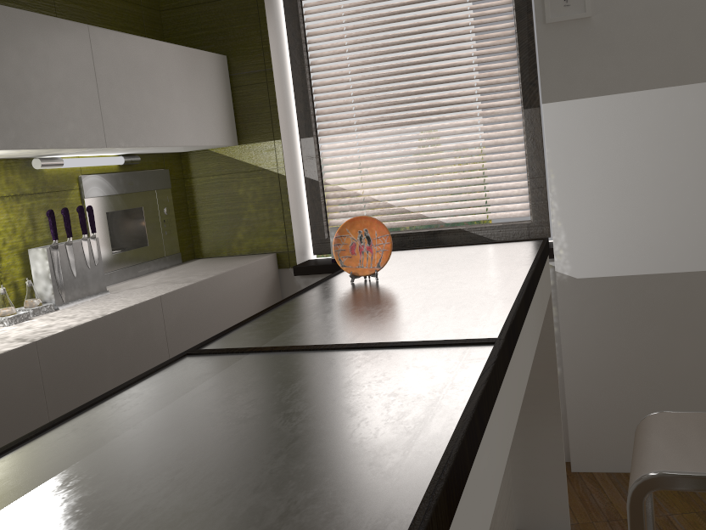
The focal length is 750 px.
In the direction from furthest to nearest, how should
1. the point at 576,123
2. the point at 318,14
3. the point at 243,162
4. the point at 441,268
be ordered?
the point at 318,14 → the point at 243,162 → the point at 576,123 → the point at 441,268

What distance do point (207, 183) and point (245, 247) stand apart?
1.23 feet

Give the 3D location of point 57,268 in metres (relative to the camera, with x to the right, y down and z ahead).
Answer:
(-1.05, 0.01, 2.70)

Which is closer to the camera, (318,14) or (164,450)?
(164,450)

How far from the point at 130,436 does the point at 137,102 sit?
2.09 m

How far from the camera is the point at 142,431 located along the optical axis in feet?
3.62

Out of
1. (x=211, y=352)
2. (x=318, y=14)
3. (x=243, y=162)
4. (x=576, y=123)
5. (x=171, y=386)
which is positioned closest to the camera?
(x=171, y=386)

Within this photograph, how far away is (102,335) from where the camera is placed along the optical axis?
242cm

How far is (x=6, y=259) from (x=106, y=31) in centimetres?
90

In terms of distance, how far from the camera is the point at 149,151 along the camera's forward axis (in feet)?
11.0

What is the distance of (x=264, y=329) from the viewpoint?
1.72 m

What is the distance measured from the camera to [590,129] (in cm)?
312

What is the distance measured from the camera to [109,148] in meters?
2.75

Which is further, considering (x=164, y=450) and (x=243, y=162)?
(x=243, y=162)

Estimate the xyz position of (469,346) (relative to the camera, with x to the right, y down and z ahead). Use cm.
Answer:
(21, 15, 136)

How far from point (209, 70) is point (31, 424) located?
6.31 ft

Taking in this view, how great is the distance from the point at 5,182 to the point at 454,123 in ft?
6.48

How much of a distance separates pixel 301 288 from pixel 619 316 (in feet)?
4.96

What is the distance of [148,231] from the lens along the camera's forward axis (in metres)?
3.50

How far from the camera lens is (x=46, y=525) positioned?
2.71 feet

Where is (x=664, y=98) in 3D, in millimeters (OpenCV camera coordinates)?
(1267, -678, 3015)

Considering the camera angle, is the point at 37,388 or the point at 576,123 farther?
the point at 576,123

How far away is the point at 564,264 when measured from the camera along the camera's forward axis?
3241 mm
